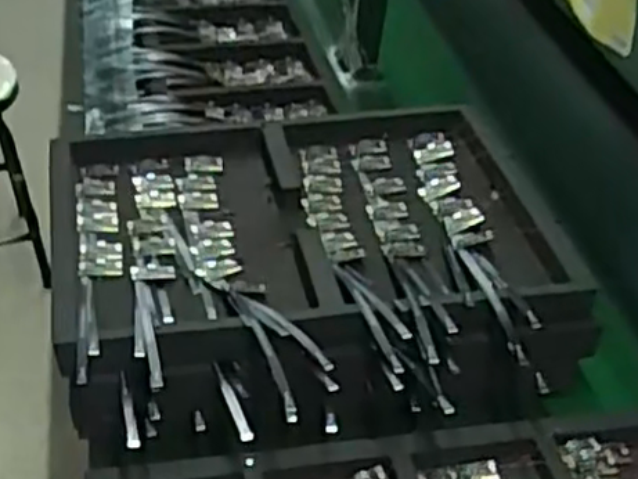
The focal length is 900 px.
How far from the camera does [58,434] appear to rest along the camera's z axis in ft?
5.162

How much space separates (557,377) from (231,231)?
317 mm

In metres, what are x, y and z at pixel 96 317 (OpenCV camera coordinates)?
(-0.174, 0.061, 0.693)

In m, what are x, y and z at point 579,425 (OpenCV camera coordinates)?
(0.213, 0.153, 0.739)

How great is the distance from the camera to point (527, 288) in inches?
29.70

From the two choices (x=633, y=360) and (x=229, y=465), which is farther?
(x=633, y=360)

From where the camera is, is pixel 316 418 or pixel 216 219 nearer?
pixel 316 418

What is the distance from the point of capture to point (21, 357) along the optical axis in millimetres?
1710

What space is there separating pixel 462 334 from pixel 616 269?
57.2 centimetres

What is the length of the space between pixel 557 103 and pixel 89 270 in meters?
0.734

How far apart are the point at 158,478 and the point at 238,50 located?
68.6 cm

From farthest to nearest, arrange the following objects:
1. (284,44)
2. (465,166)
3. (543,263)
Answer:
(284,44) > (465,166) > (543,263)

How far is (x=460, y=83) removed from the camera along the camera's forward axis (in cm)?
129.8

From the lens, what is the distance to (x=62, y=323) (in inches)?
27.27

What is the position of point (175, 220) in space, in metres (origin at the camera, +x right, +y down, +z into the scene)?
(-0.133, -0.017, 0.835)

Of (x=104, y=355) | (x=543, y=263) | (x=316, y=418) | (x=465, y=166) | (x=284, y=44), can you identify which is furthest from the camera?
(x=284, y=44)

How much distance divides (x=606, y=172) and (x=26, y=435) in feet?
3.521

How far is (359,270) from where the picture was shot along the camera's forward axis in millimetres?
789

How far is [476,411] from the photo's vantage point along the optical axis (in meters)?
0.777

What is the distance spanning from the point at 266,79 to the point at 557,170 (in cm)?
42.8

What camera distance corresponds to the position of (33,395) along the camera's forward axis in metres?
1.646

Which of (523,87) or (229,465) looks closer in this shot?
(229,465)

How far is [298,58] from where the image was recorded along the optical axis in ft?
3.962
